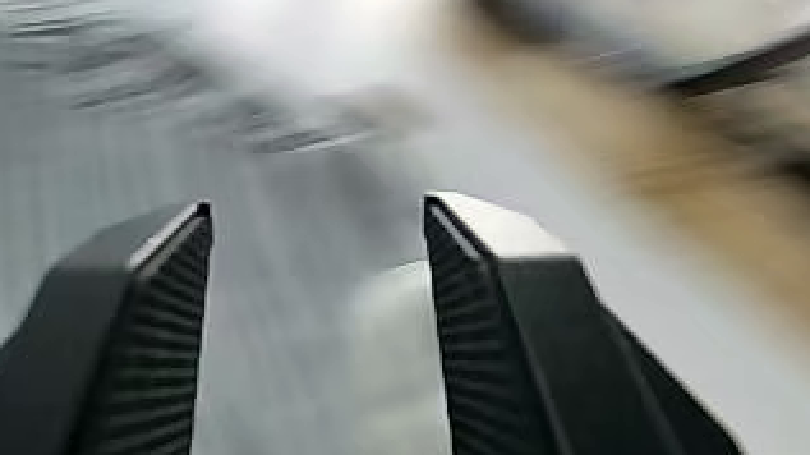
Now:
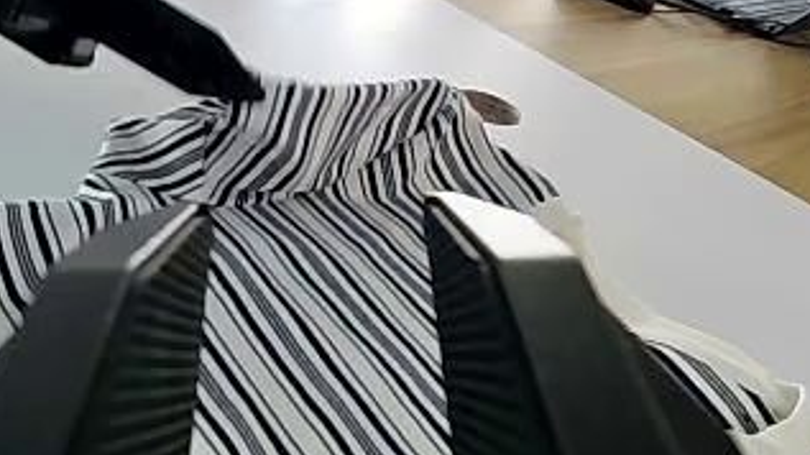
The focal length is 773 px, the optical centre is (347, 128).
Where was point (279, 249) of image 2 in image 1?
hidden
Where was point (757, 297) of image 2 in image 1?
hidden
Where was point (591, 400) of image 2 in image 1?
on the gripper
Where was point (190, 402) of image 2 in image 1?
on the gripper
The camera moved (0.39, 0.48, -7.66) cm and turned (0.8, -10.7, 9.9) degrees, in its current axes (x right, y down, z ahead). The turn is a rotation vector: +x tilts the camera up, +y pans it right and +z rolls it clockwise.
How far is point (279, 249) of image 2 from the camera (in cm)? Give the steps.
Same point in image 1: hidden, so can't triangulate
Depth by eye ≈ 31.1 cm
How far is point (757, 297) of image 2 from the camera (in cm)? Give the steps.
Same point in image 1: hidden, so can't triangulate
Depth by eye ≈ 36.1 cm
